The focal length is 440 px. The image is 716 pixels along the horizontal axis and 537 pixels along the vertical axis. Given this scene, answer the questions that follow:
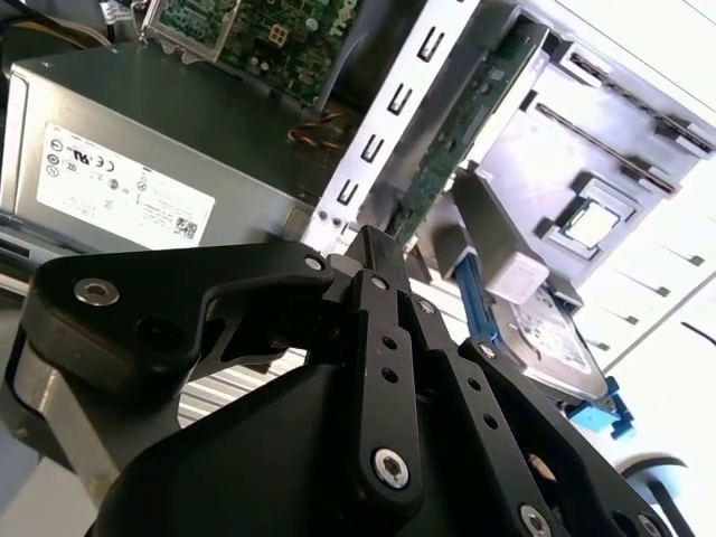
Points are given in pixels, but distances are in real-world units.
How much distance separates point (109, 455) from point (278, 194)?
161 millimetres

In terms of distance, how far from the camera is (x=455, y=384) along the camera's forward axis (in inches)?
3.51

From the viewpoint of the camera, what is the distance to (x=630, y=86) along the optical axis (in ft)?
1.048

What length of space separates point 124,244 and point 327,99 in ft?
0.418

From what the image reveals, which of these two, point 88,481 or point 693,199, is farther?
point 693,199

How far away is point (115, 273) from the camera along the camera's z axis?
0.077 meters

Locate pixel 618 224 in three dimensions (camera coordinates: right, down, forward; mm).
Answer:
(222, -37, 373)

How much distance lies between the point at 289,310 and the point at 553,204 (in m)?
0.323

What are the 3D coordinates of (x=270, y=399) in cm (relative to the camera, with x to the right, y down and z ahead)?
(-1.4, 2.2, 7.3)

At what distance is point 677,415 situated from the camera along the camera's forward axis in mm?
1723

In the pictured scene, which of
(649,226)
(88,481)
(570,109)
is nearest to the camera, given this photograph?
(88,481)

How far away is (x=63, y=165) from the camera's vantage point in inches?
8.02

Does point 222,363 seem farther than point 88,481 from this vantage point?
Yes

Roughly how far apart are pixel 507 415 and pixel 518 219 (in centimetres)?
30.3

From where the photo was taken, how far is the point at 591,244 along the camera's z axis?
1.236ft

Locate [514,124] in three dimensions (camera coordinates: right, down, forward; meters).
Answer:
(0.120, -0.109, 0.336)

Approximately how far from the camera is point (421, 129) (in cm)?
34.3

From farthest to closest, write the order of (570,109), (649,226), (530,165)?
1. (649,226)
2. (530,165)
3. (570,109)

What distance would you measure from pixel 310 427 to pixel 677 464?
241.7 centimetres

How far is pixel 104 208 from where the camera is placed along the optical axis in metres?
0.215

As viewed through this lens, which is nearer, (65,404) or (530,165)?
(65,404)

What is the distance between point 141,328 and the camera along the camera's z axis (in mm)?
71

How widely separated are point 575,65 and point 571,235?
0.138 meters
